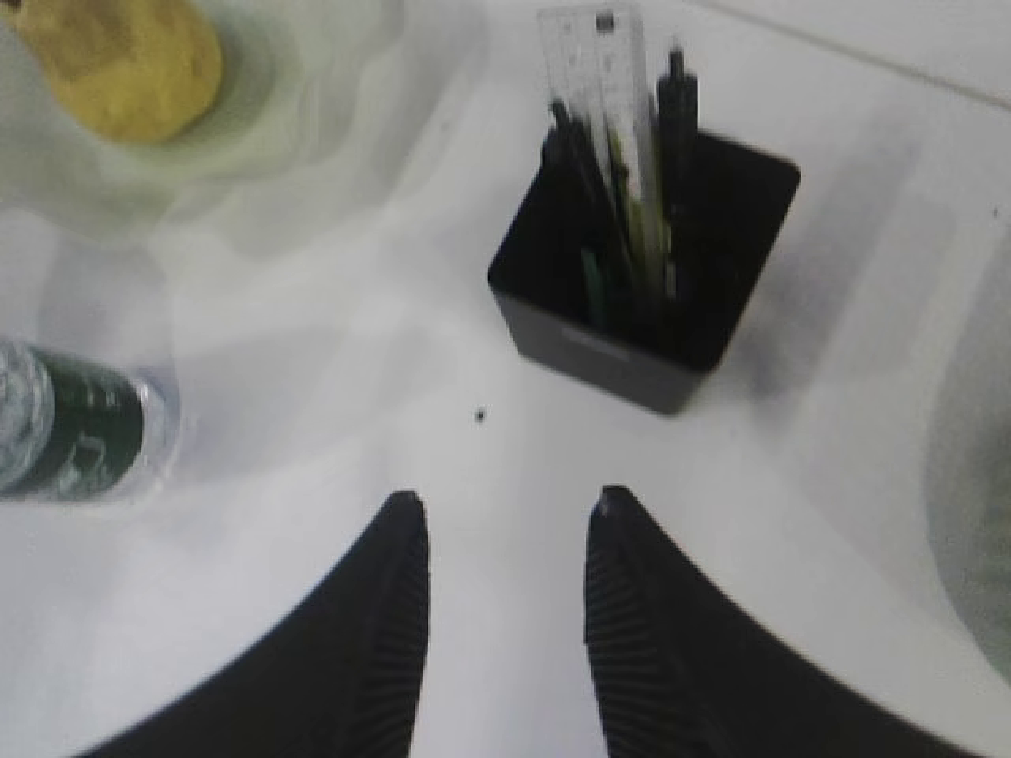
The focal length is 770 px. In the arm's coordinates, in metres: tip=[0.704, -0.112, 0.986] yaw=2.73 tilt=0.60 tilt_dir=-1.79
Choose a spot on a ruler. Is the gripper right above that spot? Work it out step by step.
Ruler: pixel (594, 48)
Spot straight below the gripper: (558, 487)
Offset right in the picture ≈ 0.019 m
Offset up in the picture ≈ 0.125 m
Picture right, in the arm's axes = (cos(yaw), sin(yaw)) = (cos(2.73), sin(2.73)) = (-0.916, 0.400)
Picture up, in the arm's axes = (-sin(yaw), cos(yaw)) = (-0.400, -0.916)
Move = offset right × picture right + offset up × picture up = 0.019 × (-0.916, 0.400) + 0.125 × (-0.400, -0.916) = (-0.067, -0.107) m
New position = tip + move = (0.704, -0.112) + (-0.067, -0.107) = (0.637, -0.219) m
Length of the move = √((-0.067)² + (-0.107)²) = 0.126 m
Lined up (within 0.02 m)? 0.126 ≥ 0.02, so no
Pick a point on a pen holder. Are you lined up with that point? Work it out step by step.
Pen holder: pixel (743, 188)
Spot straight below the gripper: (558, 487)
Offset right in the picture ≈ 0.063 m
Offset up in the picture ≈ 0.093 m
Picture right, in the arm's axes = (cos(yaw), sin(yaw)) = (cos(2.73), sin(2.73)) = (-0.916, 0.400)
Picture up, in the arm's axes = (-sin(yaw), cos(yaw)) = (-0.400, -0.916)
Move = offset right × picture right + offset up × picture up = 0.063 × (-0.916, 0.400) + 0.093 × (-0.400, -0.916) = (-0.095, -0.060) m
New position = tip + move = (0.704, -0.112) + (-0.095, -0.060) = (0.609, -0.172) m
Length of the move = √((-0.095)² + (-0.060)²) = 0.112 m
Lined up (within 0.02 m)? 0.112 ≥ 0.02, so no
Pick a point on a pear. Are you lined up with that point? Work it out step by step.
Pear: pixel (135, 67)
Spot straight below the gripper: (558, 487)
Offset right in the picture ≈ -0.171 m
Offset up in the picture ≈ 0.177 m
Picture right, in the arm's axes = (cos(yaw), sin(yaw)) = (cos(2.73), sin(2.73)) = (-0.916, 0.400)
Picture up, in the arm's axes = (-sin(yaw), cos(yaw)) = (-0.400, -0.916)
Move = offset right × picture right + offset up × picture up = -0.171 × (-0.916, 0.400) + 0.177 × (-0.400, -0.916) = (0.086, -0.231) m
New position = tip + move = (0.704, -0.112) + (0.086, -0.231) = (0.790, -0.343) m
Length of the move = √(0.086² + (-0.231)²) = 0.246 m
Lined up (within 0.02 m)? 0.246 ≥ 0.02, so no
